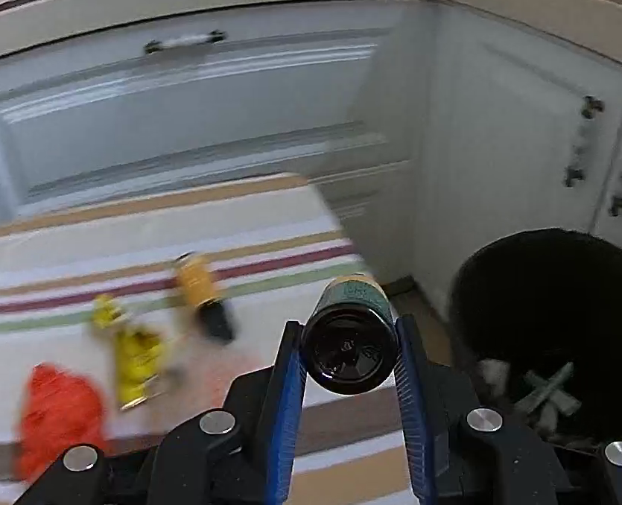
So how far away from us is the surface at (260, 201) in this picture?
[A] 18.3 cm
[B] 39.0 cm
[B] 39.0 cm
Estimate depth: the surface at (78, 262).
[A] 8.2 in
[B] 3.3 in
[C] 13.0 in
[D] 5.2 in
[C] 13.0 in
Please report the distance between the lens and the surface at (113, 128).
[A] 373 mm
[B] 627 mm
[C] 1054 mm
[B] 627 mm
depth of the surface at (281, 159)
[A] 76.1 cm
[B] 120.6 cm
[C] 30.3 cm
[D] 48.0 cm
[A] 76.1 cm
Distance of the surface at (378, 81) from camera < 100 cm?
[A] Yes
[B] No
[A] Yes
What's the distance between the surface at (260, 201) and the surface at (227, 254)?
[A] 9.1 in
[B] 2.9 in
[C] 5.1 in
[B] 2.9 in
